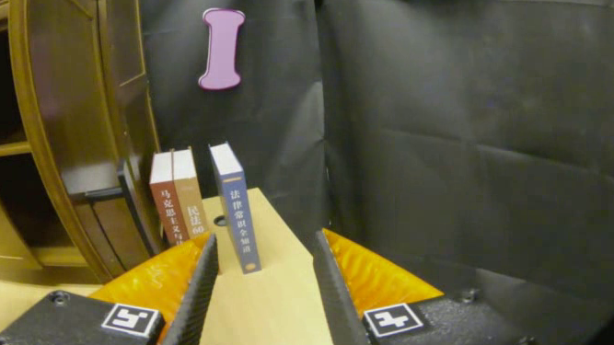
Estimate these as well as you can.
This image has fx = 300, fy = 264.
Prompt: Which is closer: point [273, 6], point [431, 129]?
Response: point [431, 129]

Prompt: How much distance separates the camera from point [90, 24]? Use inches.
Response: 9.9

Prompt: Between point [230, 126] and point [241, 46], how far is it? Use inches.
Response: 13.7

Prompt: Point [260, 278] is how far from the camera? Use inches.
Response: 23.9

Prompt: What is the distance between the camera and point [241, 46]? Use inches.
Response: 37.9

